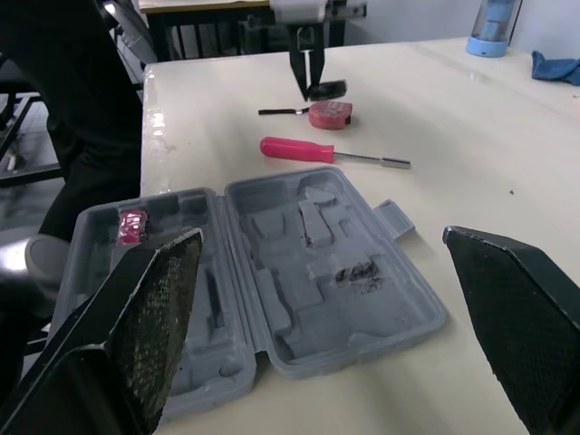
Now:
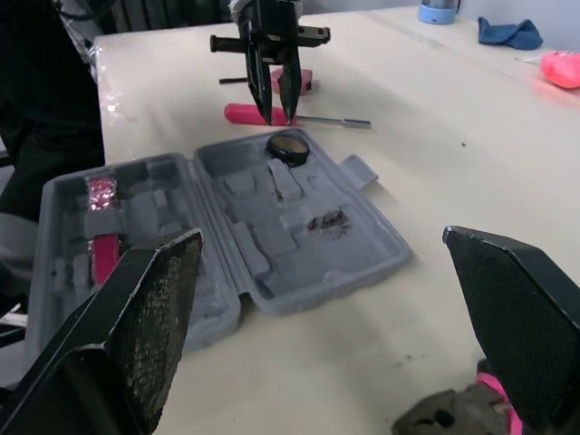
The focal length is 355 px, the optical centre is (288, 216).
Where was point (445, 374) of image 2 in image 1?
out of view
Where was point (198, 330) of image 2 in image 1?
[209, 392]
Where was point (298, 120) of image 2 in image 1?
[334, 157]
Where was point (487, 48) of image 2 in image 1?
[541, 84]
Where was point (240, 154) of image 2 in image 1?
[272, 192]
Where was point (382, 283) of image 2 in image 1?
[414, 350]
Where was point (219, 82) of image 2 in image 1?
[258, 112]
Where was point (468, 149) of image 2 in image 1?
[516, 196]
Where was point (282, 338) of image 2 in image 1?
[298, 405]
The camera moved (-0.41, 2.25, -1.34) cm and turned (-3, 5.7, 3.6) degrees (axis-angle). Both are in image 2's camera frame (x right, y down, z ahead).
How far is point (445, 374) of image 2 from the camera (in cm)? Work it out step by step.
Same point in image 1: out of view, so can't triangulate
Depth by eye ≈ 20.8 cm
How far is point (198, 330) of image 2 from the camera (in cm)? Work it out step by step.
Same point in image 1: (209, 392)
Lens distortion: small
With the camera's turn undone = (209, 392) rotated by (3, -5.7, -3.6) degrees = (184, 379)
Disparity in y = 379 − 330 = 49 px
Pixels from centre = 379 − 216 = 163 px
Depth = (focal length × move down − pixels from centre × move ahead) / disparity = (355 × 2.25 − 163 × (-1.34)) / 49 = (798.75 − (-218.42)) / 49 = 1017.17 / 49 = 20.8 cm
